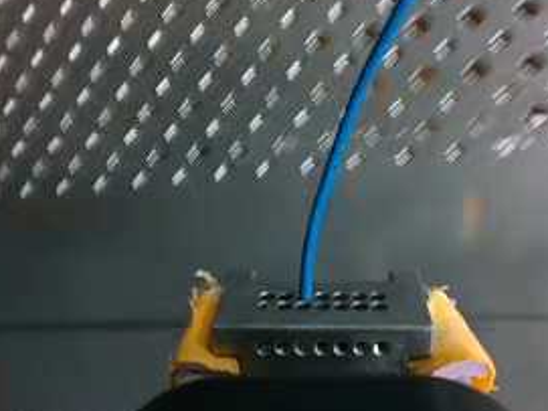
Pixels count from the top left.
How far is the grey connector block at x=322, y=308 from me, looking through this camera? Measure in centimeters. 12.2 cm
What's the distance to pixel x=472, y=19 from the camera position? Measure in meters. 0.229 m
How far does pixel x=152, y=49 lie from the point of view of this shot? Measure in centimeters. 27.0 cm
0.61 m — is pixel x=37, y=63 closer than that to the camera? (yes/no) Yes
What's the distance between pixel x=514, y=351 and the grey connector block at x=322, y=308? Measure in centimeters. 15.3 cm
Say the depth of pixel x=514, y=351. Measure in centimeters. 24.1 cm
